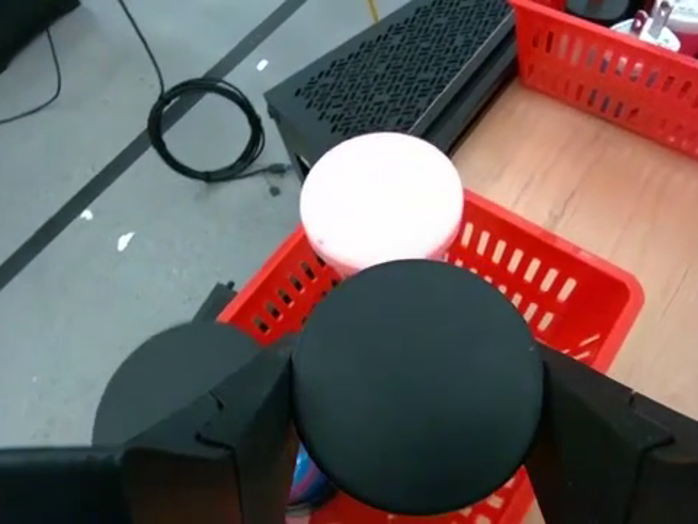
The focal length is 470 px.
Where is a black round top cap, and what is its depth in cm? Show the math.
Location: (418, 363)
Edges: (294, 387), (541, 387)
Size in pixels = 541 - 294 = 247 px
Actual size: about 4.4 cm
Depth = focal length * actual size / size in pixels = 470 * 4.4 / 247 = 8.4 cm
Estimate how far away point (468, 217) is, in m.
0.175
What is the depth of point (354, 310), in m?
0.089
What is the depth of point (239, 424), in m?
0.065
